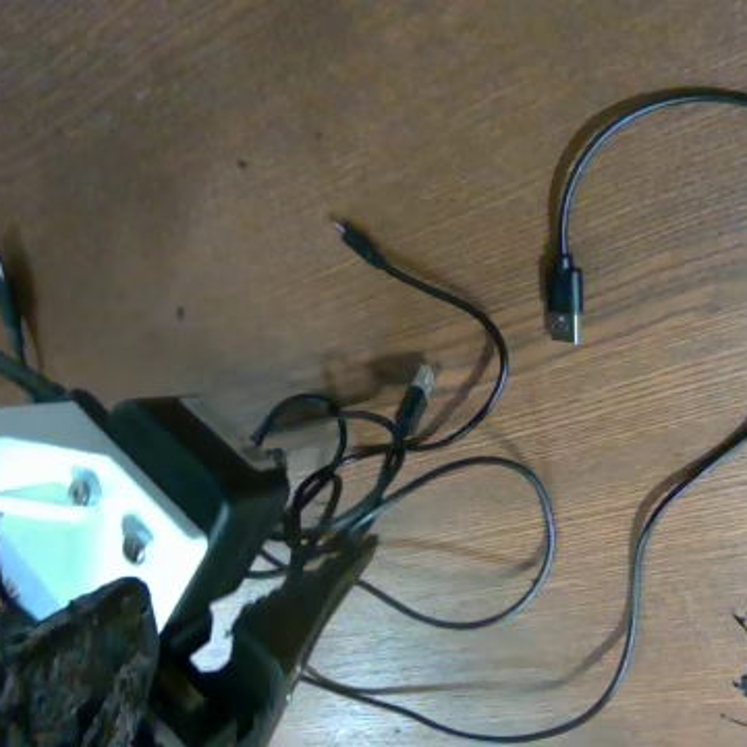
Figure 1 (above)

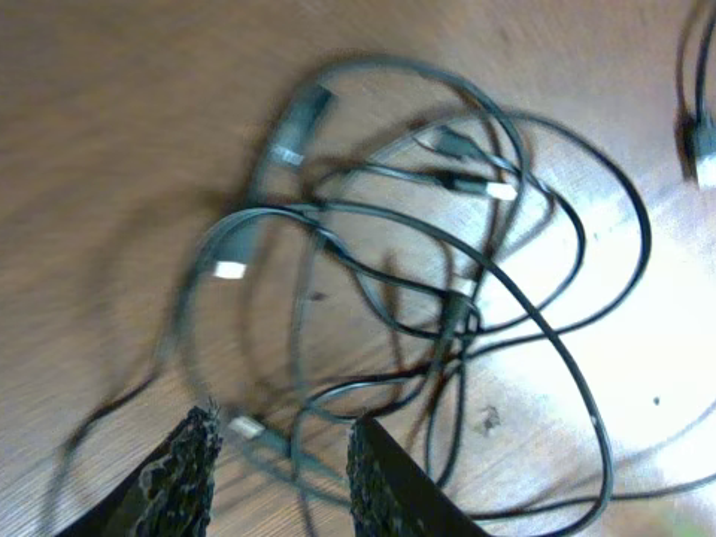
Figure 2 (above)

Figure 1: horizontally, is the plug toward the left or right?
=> right
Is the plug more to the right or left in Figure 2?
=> right
